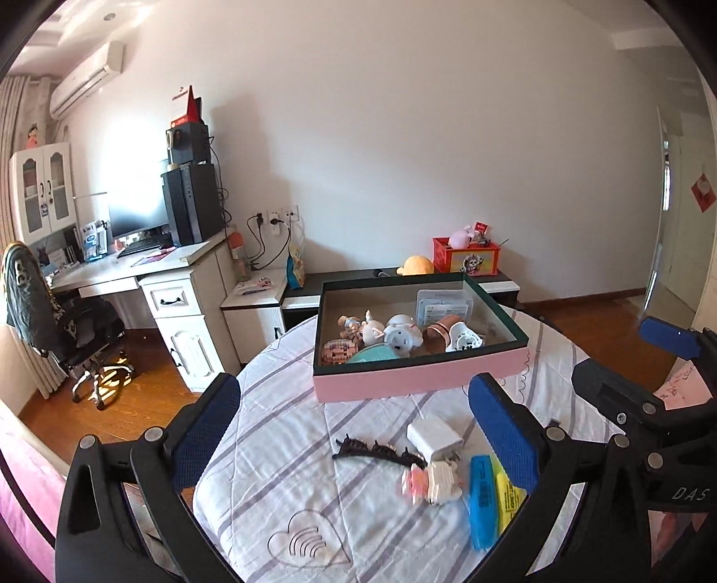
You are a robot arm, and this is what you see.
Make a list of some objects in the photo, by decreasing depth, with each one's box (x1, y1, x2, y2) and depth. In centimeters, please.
- pink and white toy: [448, 225, 475, 250], 135.3 cm
- red storage box: [433, 238, 500, 276], 134.9 cm
- yellow plush toy: [397, 256, 435, 275], 128.4 cm
- black computer tower: [162, 164, 224, 246], 106.4 cm
- clear plastic container: [416, 289, 473, 329], 42.2 cm
- pink cardboard box: [313, 273, 528, 402], 31.2 cm
- black hair clip: [332, 434, 427, 470], 25.4 cm
- white box: [407, 415, 463, 463], 24.1 cm
- pink and white toy: [402, 461, 462, 505], 19.1 cm
- yellow packet: [490, 455, 527, 533], 17.0 cm

